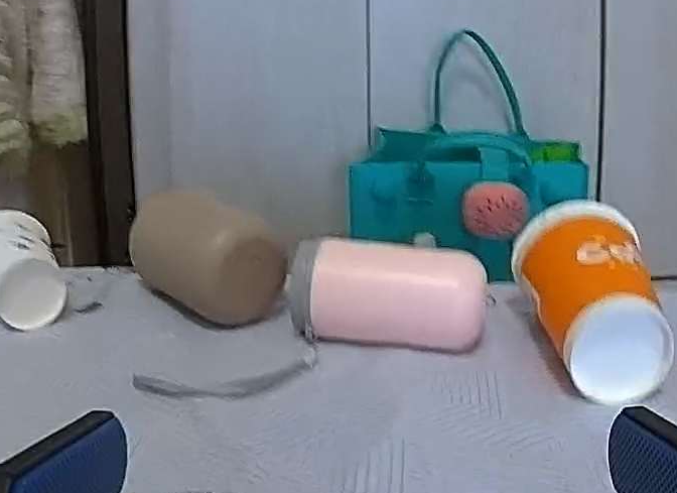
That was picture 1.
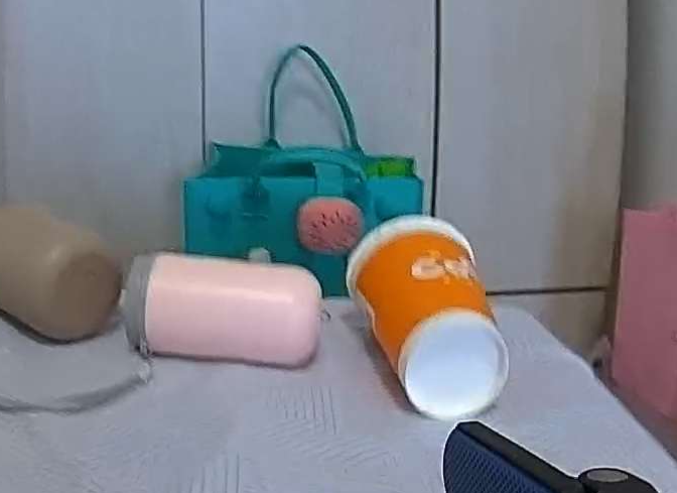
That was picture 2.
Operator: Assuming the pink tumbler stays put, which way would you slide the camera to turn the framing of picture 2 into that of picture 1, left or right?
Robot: left
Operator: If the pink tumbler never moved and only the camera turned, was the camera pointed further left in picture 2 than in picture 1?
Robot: no
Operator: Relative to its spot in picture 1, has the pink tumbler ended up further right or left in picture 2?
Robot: left
